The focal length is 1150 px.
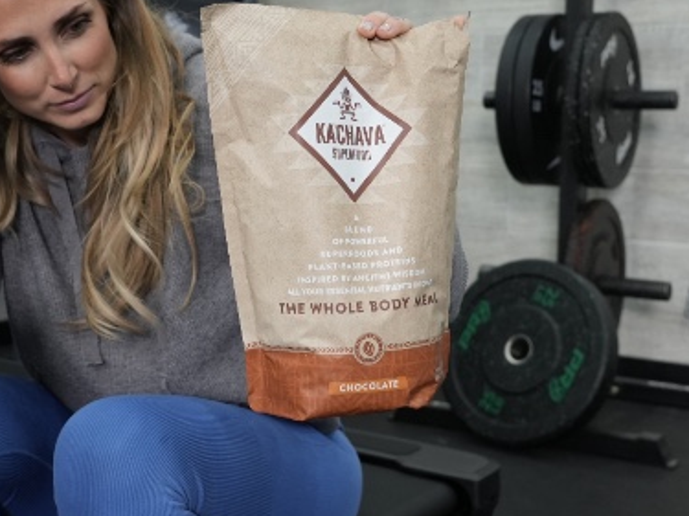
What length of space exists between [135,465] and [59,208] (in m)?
0.33

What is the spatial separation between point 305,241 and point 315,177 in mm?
60

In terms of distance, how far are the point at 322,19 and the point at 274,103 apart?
0.09 meters

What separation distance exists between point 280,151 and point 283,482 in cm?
34

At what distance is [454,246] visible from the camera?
119 cm

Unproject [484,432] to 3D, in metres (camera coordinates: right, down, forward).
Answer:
(0.30, 0.37, 2.53)

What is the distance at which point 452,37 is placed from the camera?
1093mm

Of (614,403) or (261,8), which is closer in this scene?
(261,8)

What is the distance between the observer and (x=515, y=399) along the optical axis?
2.53 meters

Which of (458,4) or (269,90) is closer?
(269,90)

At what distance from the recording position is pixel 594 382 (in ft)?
7.90

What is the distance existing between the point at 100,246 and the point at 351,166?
296mm

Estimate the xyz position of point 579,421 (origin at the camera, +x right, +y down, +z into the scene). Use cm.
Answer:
(48, 33, 242)

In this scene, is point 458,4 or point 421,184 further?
point 458,4

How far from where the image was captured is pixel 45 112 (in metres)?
1.17

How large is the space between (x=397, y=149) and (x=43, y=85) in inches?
14.5

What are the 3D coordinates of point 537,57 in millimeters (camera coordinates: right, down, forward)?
(437, -457, 2640)

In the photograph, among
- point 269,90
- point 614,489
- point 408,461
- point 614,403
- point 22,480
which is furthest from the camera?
point 614,403

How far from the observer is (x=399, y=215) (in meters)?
1.07

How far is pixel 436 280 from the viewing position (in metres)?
1.11

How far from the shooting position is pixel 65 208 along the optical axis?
1247 mm

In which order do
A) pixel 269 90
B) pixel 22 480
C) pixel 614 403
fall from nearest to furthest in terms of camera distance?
pixel 269 90 < pixel 22 480 < pixel 614 403

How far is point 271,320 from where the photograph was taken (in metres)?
1.07
